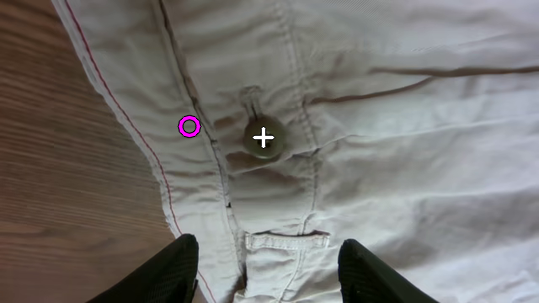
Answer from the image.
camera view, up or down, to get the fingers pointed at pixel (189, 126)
up
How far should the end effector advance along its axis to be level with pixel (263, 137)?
around 62 mm
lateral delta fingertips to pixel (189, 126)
left by 40 mm
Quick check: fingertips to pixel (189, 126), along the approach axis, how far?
around 59 mm
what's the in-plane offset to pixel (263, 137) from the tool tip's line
left by 3 mm; up by 16 mm
